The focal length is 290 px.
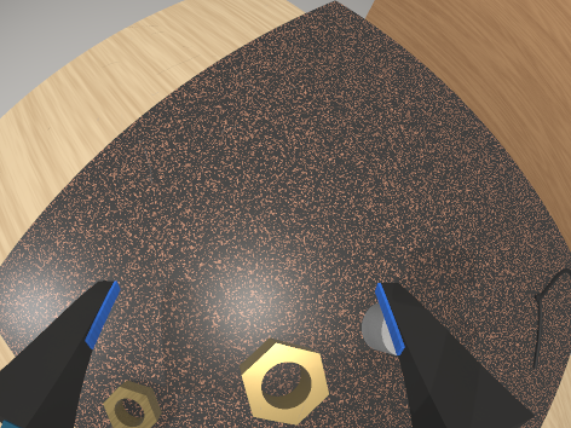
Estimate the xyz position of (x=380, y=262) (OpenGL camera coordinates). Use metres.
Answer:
(0.058, -0.029, -0.170)

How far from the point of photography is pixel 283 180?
172 millimetres

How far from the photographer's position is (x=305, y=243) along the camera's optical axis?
0.164 metres

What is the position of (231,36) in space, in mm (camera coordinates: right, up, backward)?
(-41, 141, -200)

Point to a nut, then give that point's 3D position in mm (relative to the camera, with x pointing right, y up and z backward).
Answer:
[296, 398], at (7, -92, -127)

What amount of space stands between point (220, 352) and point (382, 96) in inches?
8.38

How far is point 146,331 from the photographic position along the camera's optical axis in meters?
0.132

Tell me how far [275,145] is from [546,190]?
0.601m

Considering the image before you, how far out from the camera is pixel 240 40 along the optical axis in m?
0.201

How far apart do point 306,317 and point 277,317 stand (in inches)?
0.63

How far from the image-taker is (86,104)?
161 millimetres

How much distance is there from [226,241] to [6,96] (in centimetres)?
134.4

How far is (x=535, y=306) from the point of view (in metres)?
0.193

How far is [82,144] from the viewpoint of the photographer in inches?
6.01

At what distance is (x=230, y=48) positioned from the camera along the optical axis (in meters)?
0.196

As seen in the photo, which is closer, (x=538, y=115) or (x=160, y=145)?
(x=160, y=145)

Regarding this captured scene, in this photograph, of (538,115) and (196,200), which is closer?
(196,200)
